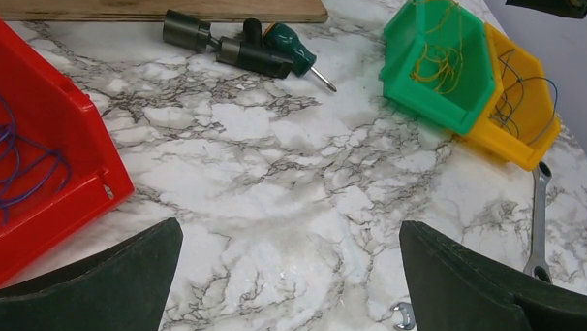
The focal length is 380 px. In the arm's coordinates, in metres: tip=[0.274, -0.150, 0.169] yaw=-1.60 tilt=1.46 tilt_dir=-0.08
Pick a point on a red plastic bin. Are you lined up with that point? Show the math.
Red plastic bin: at (55, 115)
Going straight down, the gripper lands at: (202, 317)
Gap right in the image ≈ -0.118 m
Gap up in the image ≈ 0.095 m
Image right, in the arm's axes = (cos(yaw), sin(yaw)) = (cos(-1.60), sin(-1.60)) = (-0.029, -1.000)
Image up, in the arm's axes = (-sin(yaw), cos(yaw)) = (1.000, -0.029)
Move = gap right × image right + gap up × image up = -0.118 × (-0.029, -1.000) + 0.095 × (1.000, -0.029) = (0.098, 0.115) m
Target = tip + move = (0.274, -0.150) + (0.098, 0.115) = (0.372, -0.035) m
Length of the move = √(0.098² + 0.115²) = 0.151 m
Lined up (within 0.02 m)? 0.151 ≥ 0.02, so no
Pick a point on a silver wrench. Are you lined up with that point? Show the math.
Silver wrench: at (535, 261)
Going straight down, the gripper lands at: (202, 317)
Gap right in the image ≈ 0.384 m
Gap up in the image ≈ 0.104 m
Image right, in the arm's axes = (cos(yaw), sin(yaw)) = (cos(-1.60), sin(-1.60)) = (-0.029, -1.000)
Image up, in the arm's axes = (-sin(yaw), cos(yaw)) = (1.000, -0.029)
Move = gap right × image right + gap up × image up = 0.384 × (-0.029, -1.000) + 0.104 × (1.000, -0.029) = (0.093, -0.387) m
Target = tip + move = (0.274, -0.150) + (0.093, -0.387) = (0.367, -0.537) m
Length of the move = √(0.093² + (-0.387)²) = 0.398 m
Lined up (within 0.02 m)? 0.398 ≥ 0.02, so no
